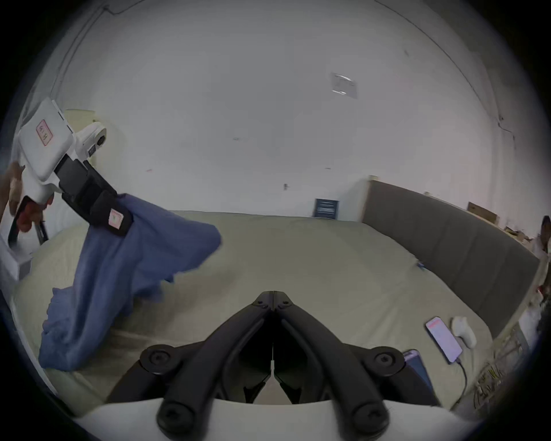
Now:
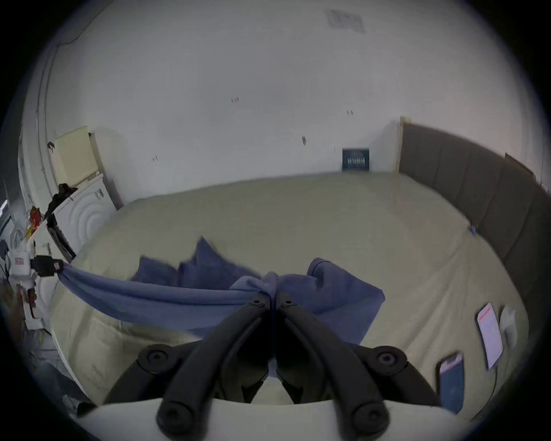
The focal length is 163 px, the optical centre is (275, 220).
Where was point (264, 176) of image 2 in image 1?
[245, 211]
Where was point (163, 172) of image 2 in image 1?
[152, 186]
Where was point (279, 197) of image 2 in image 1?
[260, 231]
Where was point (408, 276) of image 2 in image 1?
[363, 294]
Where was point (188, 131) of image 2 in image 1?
[187, 154]
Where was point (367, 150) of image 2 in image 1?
[336, 201]
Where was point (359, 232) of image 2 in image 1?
[324, 263]
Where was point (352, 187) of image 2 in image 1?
[321, 230]
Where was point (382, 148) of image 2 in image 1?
[350, 201]
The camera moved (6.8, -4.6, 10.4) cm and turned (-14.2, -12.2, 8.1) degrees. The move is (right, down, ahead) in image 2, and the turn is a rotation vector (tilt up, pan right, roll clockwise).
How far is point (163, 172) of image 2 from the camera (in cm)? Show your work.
In image 1: (152, 186)
Lens distortion: too large to triangulate
Depth ≈ 92.5 cm
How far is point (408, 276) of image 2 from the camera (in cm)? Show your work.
In image 1: (363, 294)
Lens distortion: too large to triangulate
Depth ≈ 26.3 cm
